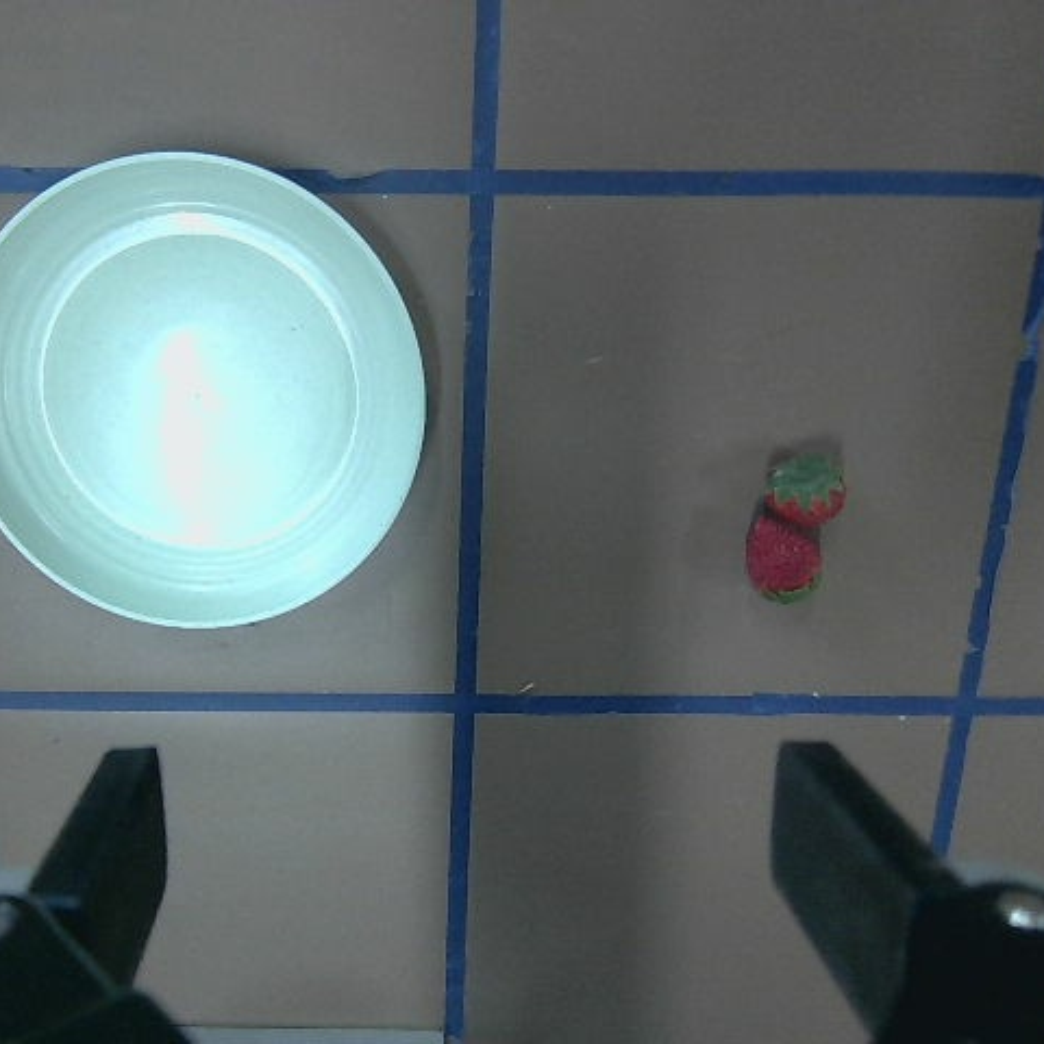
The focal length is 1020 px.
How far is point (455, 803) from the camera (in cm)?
50.3
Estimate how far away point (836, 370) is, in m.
0.442
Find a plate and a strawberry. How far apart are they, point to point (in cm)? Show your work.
Plate: at (190, 379), depth ≈ 43.8 cm
Strawberry: at (803, 494), depth ≈ 43.1 cm
Difference across the image ≈ 26.6 cm
Depth difference = 43.8 - 43.1 = 0.7 cm
Total distance = sqrt(difference across the image^2 + depth difference^2) = sqrt(26.6^2 + 0.7^2) = 26.6 cm
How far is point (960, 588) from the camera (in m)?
0.470
